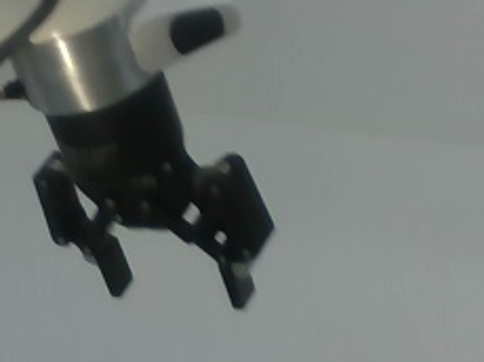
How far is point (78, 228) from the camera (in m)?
0.832
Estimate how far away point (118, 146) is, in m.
0.724
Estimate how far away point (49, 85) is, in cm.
70.2
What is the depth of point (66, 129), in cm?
72.8
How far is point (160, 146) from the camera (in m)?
0.734
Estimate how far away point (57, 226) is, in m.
0.825
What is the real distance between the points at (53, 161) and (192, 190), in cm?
10.4
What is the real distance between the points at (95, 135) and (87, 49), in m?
0.058
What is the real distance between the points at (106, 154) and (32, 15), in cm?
11.9
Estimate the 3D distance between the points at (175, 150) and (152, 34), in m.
0.079
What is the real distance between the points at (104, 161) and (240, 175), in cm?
8.2
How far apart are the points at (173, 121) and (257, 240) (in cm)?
8.8
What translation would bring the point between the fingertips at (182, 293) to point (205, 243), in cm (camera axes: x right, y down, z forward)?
0.9, -3.6, -5.8
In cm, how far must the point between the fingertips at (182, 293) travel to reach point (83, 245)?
7.1
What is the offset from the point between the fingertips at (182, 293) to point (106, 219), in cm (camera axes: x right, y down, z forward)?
-5.0, -4.9, -3.5
